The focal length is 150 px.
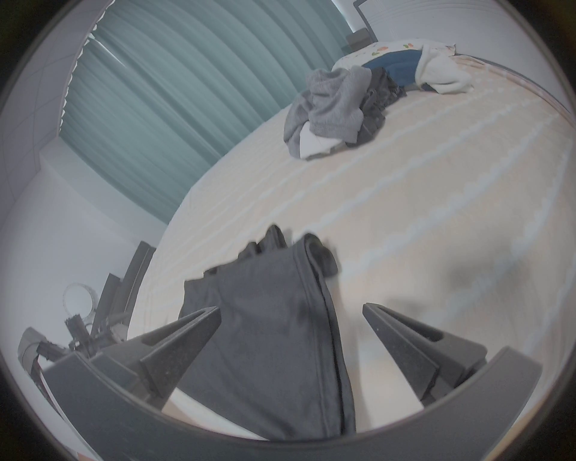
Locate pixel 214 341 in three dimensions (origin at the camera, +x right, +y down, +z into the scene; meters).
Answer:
(-0.102, 0.153, 0.176)

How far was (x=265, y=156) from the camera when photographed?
1.587ft

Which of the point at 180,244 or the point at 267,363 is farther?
the point at 180,244

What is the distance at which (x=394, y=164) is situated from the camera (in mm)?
176

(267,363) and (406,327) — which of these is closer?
(406,327)

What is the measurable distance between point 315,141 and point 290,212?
0.145 m

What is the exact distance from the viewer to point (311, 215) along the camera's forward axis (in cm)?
21.8

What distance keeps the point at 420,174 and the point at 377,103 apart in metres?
0.222

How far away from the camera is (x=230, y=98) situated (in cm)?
104.2

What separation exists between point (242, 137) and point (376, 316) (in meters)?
1.649

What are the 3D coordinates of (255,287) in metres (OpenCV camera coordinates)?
(-0.039, 0.069, 0.182)

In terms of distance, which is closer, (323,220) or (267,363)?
(267,363)

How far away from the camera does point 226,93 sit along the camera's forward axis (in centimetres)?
100.0

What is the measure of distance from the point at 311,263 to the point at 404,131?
262mm

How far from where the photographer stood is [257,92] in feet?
3.385

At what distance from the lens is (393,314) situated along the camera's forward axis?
0.068 m

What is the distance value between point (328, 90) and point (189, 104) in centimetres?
154.6

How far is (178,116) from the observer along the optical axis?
42.17 inches

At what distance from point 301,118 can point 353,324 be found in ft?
1.241

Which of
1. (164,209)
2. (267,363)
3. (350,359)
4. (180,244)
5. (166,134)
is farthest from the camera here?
(164,209)

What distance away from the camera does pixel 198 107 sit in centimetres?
105.1

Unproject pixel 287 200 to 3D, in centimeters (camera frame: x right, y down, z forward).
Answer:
(0.0, -5.4, 27.0)

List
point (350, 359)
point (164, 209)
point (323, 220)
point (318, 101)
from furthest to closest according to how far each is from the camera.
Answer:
point (164, 209) → point (318, 101) → point (323, 220) → point (350, 359)
